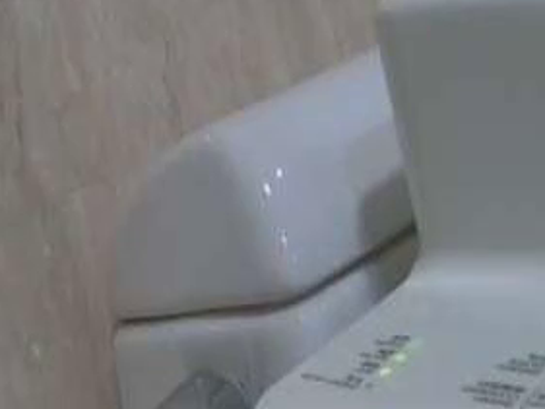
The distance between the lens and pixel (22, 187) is 0.305 m.
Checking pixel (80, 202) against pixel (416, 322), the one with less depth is pixel (416, 322).
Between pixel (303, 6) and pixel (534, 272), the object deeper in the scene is pixel (303, 6).
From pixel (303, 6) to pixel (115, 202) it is 0.219 m.
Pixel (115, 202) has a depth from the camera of 0.340 m.
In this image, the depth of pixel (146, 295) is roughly 0.323 m.
